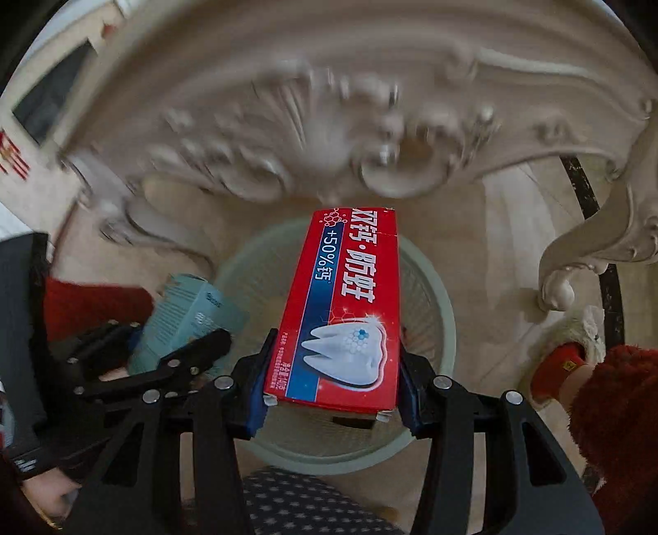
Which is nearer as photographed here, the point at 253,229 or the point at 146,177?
the point at 146,177

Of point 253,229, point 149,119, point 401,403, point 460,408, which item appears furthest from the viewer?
point 253,229

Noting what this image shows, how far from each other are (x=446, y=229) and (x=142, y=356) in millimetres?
513

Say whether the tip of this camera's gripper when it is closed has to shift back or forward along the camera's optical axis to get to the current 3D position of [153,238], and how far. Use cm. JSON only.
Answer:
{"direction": "forward", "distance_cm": 21.2}

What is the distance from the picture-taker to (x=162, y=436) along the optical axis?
0.051 meters

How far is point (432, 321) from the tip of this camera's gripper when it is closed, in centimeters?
10.4

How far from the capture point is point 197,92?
9.5 cm

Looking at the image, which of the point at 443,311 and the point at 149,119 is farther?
the point at 443,311

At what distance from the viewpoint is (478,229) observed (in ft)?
1.475

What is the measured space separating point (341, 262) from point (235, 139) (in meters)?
0.101

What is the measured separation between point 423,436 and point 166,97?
0.202m

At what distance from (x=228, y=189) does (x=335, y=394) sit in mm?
173

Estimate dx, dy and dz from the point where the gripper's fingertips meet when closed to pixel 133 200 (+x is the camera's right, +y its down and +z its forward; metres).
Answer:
(-0.299, -0.140, 0.148)

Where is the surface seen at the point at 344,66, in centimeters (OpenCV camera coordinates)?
(0.5, -8.9, 8.4)

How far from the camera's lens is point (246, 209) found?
62.2 centimetres

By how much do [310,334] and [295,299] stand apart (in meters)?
0.017

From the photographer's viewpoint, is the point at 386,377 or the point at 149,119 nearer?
the point at 386,377

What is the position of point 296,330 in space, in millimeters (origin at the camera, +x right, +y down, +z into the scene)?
(-14, 23, 94)

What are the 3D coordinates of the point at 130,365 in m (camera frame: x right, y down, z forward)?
(-0.140, 0.066, 0.123)

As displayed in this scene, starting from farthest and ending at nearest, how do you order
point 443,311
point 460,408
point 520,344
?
point 520,344
point 443,311
point 460,408

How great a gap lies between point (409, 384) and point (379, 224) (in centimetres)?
8.2

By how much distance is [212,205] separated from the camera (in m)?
0.670

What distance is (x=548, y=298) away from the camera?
296 mm

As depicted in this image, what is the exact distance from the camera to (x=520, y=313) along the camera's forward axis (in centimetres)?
36.6

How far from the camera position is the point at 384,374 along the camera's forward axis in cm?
8.5

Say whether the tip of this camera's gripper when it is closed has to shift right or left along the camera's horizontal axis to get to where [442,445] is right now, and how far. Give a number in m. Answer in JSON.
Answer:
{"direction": "right", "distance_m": 0.028}

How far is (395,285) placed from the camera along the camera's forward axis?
10.8 cm
